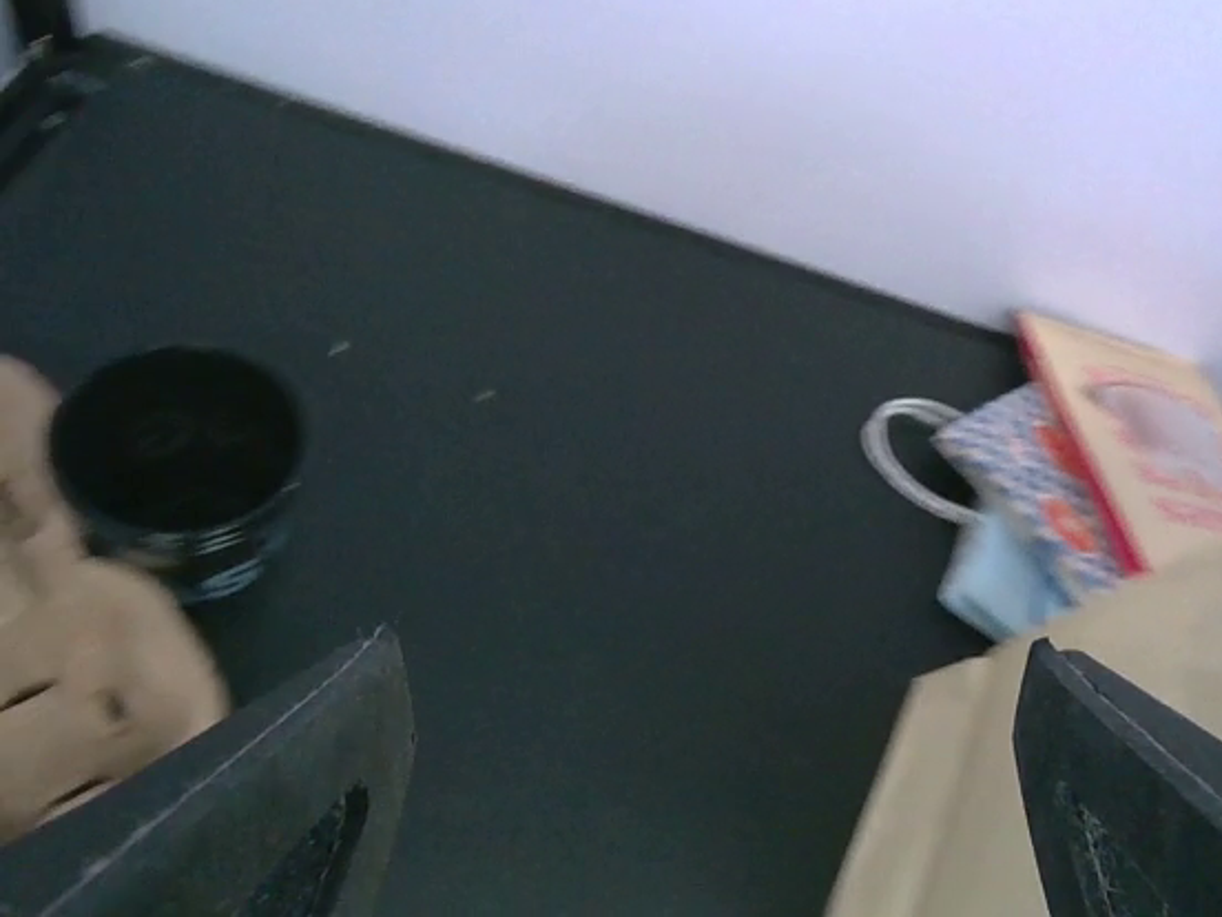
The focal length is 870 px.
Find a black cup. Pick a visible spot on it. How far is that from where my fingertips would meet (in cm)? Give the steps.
Where the fingertips would meet: at (715, 692), depth ≈ 9.6 cm
Black cup: at (180, 446), depth ≈ 37.3 cm
Ahead = object depth - fingertip depth = 37.3 - 9.6 = 27.7 cm
Right of the fingertips ≈ -23.1 cm
Down from the fingertips ≈ -1.0 cm
Total distance = sqrt(ahead^2 + right^2 + down^2) = sqrt(27.7^2 + (-23.1)^2 + (-1.0)^2) = 36.1 cm
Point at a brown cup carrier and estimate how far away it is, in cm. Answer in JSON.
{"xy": [111, 683], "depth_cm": 33.2}
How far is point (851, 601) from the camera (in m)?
0.527
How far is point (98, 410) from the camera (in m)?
0.334
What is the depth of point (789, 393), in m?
0.610
